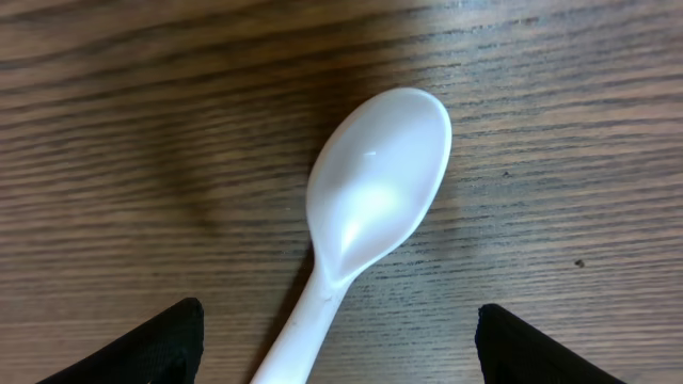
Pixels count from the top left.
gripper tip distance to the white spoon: 0.04 meters.
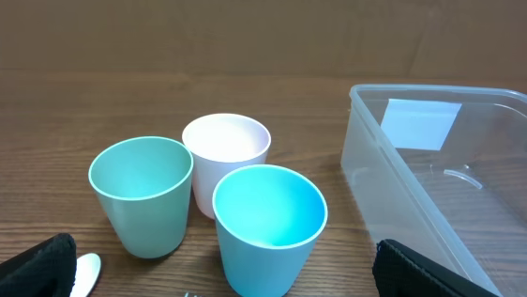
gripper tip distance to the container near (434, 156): 0.37 meters.
